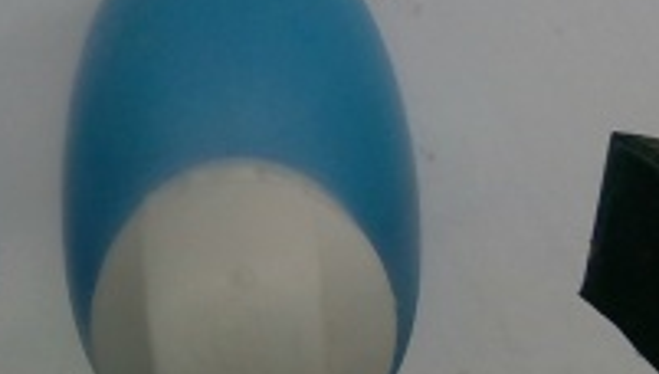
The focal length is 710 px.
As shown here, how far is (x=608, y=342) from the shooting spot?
0.30 meters

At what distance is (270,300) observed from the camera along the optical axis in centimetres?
7.1

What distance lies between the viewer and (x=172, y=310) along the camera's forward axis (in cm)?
7.1

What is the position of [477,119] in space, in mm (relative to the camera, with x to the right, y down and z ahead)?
(53, -25, 272)

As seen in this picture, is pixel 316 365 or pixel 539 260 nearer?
pixel 316 365

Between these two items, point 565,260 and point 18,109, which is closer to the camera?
point 18,109

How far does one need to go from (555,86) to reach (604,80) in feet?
0.06

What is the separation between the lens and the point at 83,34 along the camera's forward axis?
0.802 ft

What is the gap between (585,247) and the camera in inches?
11.32

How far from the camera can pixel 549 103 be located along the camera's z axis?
0.900 feet

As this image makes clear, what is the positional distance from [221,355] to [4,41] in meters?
0.21

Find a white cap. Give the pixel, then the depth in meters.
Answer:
(240,323), 0.070 meters

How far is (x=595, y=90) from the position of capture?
0.28m

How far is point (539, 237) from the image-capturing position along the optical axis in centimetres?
28.4

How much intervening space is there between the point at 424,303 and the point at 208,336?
220 millimetres

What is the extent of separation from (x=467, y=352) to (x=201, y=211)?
0.23 m

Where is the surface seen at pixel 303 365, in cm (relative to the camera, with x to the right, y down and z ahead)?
(-0.3, 1.7, 7.1)
